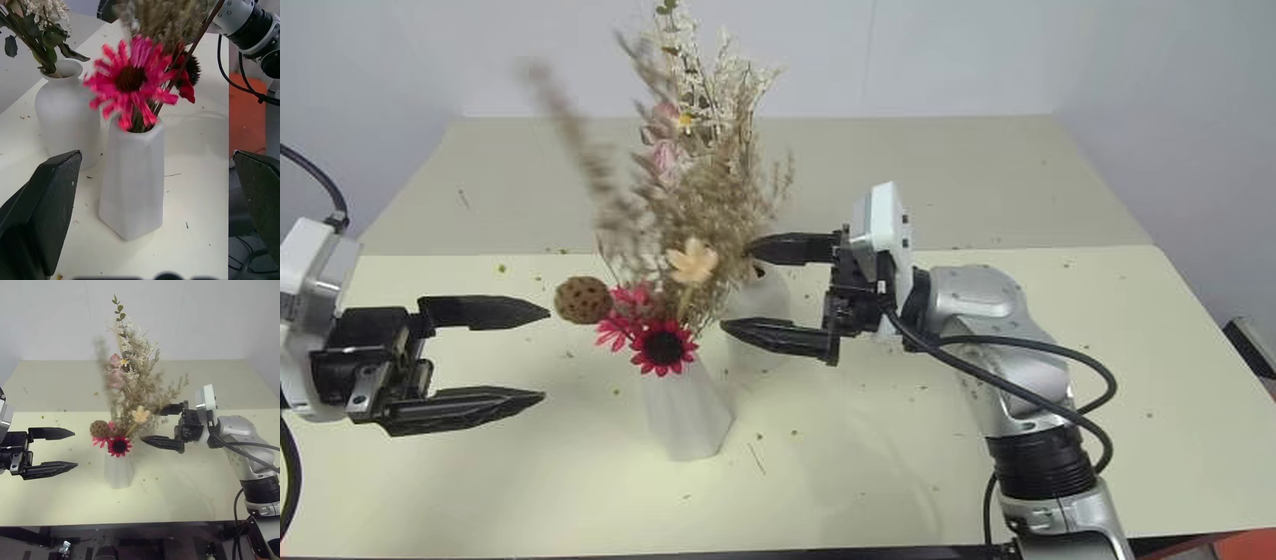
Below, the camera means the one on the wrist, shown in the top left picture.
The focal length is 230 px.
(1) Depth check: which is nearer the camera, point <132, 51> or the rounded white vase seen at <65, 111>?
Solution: Point <132, 51>, I think.
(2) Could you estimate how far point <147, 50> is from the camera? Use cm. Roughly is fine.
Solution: Close to 14 cm.
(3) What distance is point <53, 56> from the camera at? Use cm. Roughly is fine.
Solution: Estimated at 22 cm.
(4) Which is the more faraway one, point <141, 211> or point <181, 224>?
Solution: Point <181, 224>, by depth.
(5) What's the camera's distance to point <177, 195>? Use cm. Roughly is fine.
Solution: About 29 cm from the camera.
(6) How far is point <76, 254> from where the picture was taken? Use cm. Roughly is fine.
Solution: It's 23 cm away.
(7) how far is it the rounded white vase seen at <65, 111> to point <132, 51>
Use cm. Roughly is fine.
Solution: Straight line: 13 cm.
